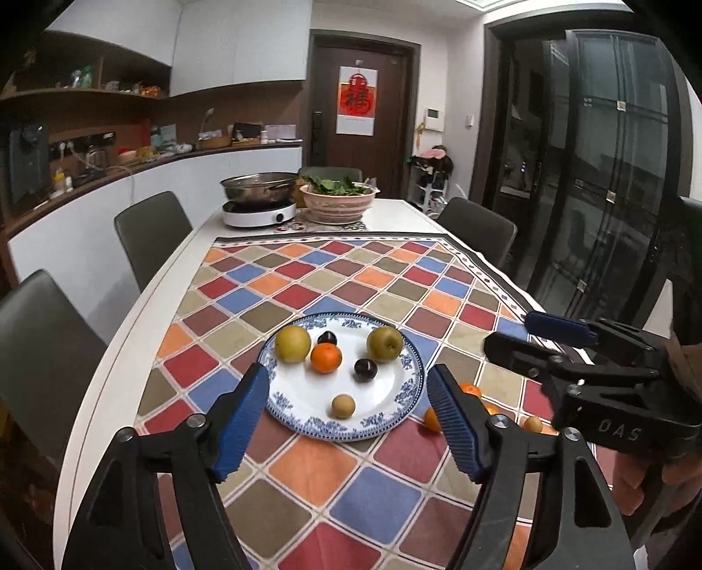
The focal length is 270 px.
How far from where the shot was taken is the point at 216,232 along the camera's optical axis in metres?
0.754

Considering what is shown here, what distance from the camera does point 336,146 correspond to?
2103mm

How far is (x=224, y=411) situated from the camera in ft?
0.267

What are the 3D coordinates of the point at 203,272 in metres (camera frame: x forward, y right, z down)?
(0.542, -0.325, -0.059)

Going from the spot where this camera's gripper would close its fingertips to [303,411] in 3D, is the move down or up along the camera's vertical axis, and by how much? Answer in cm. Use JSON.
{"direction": "down", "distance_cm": 9.1}

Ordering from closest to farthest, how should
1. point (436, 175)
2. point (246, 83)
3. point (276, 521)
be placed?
point (276, 521) → point (246, 83) → point (436, 175)

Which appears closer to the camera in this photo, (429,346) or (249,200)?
(429,346)

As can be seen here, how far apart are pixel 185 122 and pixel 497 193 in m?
2.508

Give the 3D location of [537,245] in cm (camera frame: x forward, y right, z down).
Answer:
(133.8, 115.6, -32.2)

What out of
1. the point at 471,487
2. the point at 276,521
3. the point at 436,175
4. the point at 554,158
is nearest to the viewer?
the point at 276,521

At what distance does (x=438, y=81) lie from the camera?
172.0 centimetres

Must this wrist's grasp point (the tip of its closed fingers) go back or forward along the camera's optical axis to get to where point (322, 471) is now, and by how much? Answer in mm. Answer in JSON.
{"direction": "forward", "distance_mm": 98}

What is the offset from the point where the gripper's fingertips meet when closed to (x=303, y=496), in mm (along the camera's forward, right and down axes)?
(72, -42, 152)

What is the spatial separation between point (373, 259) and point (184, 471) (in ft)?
1.985

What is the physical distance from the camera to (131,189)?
0.909 meters

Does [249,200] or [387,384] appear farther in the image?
[249,200]

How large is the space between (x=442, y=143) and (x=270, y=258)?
7.124 feet

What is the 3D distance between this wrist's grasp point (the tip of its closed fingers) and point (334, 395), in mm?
195

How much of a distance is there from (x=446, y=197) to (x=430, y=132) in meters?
0.627

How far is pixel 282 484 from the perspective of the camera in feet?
0.693

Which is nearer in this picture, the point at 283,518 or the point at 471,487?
the point at 283,518

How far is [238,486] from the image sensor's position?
201mm

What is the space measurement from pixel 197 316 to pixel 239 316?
8.0cm

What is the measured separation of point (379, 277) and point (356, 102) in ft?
7.014

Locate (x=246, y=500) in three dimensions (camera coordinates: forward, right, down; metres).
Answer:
(0.191, -0.097, 0.192)

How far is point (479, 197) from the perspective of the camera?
5.796 feet

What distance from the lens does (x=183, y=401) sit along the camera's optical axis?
274mm
